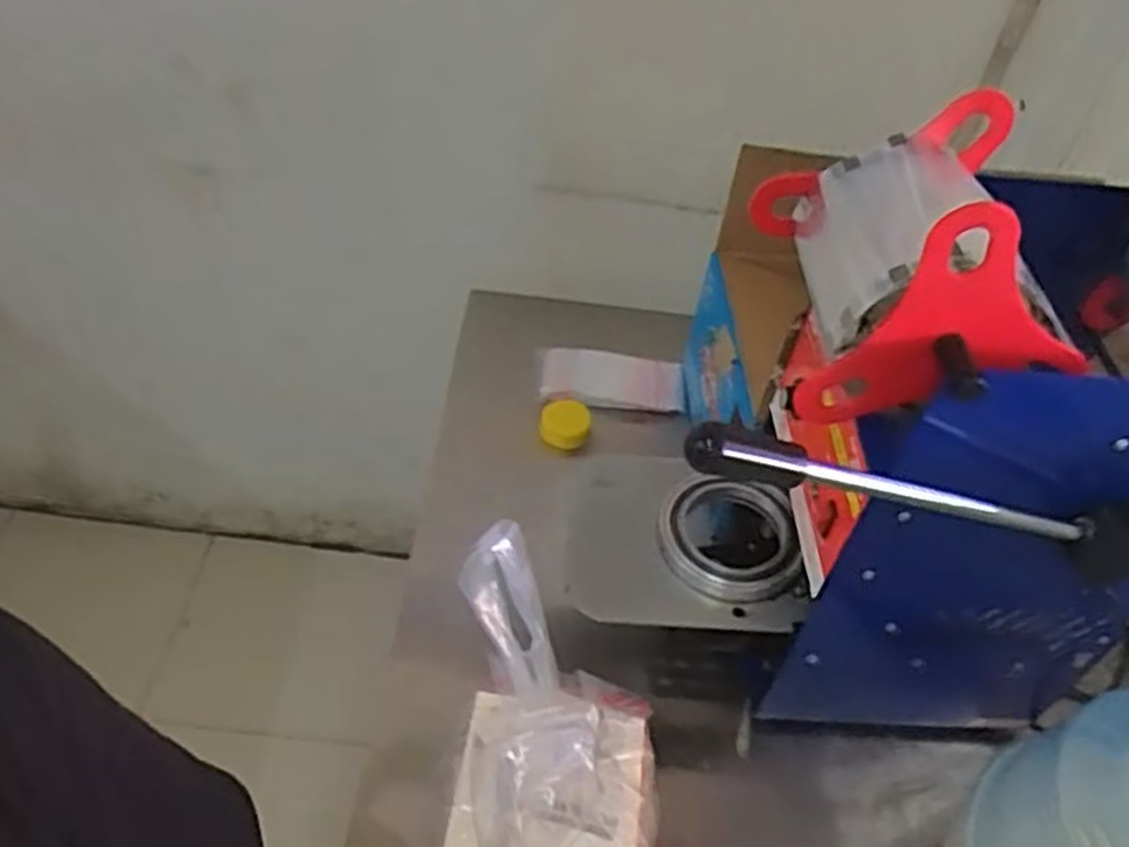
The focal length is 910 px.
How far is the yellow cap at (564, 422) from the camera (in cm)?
101.4
